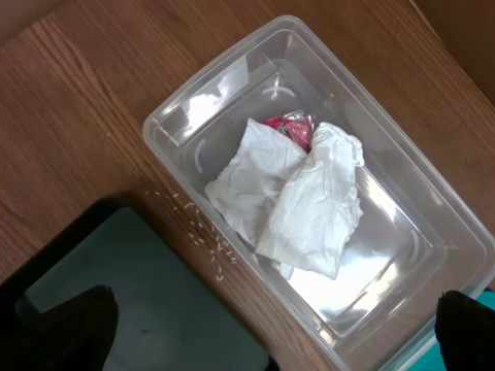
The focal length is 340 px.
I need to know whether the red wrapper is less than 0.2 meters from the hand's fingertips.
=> no
